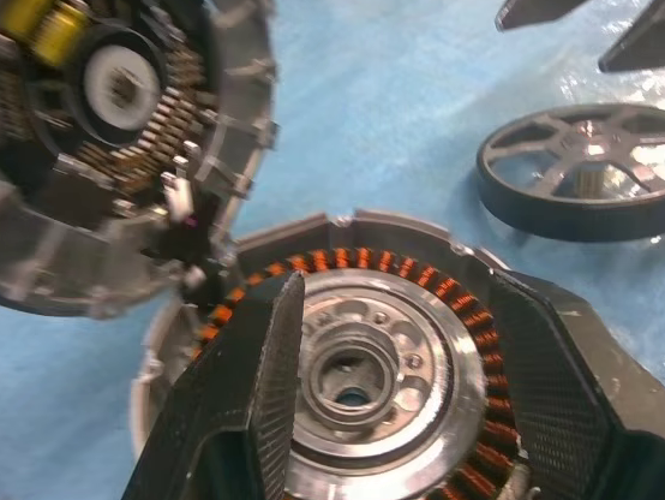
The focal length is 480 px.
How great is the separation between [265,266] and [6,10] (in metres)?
0.081

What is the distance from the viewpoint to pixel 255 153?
0.128 m

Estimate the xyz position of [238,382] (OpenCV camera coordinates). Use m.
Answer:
(-0.013, 0.019, 0.067)

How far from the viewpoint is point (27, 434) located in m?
0.126

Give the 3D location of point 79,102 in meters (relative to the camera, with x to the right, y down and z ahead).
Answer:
(-0.047, -0.027, 0.087)

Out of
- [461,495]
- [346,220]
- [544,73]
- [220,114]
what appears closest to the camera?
[461,495]

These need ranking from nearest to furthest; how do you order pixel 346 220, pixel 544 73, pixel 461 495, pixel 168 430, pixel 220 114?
pixel 168 430
pixel 461 495
pixel 220 114
pixel 346 220
pixel 544 73

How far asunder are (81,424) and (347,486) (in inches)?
3.02

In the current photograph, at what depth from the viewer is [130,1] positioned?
0.300ft

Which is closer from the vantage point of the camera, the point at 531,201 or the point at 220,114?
the point at 220,114

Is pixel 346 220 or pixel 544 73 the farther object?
pixel 544 73

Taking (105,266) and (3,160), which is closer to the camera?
(3,160)

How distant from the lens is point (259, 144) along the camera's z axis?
12.8 cm

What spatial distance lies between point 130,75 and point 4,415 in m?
0.100

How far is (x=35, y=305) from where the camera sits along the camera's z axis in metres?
0.083

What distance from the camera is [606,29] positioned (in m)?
0.297

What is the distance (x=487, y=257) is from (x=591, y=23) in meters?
0.271

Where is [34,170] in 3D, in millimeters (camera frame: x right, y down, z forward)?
(-52, -14, 81)

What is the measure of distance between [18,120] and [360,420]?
8.6 centimetres

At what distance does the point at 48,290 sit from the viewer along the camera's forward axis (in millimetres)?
85

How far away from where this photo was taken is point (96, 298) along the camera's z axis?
9.5 centimetres

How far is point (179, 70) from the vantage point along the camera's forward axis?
104mm

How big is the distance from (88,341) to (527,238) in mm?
153
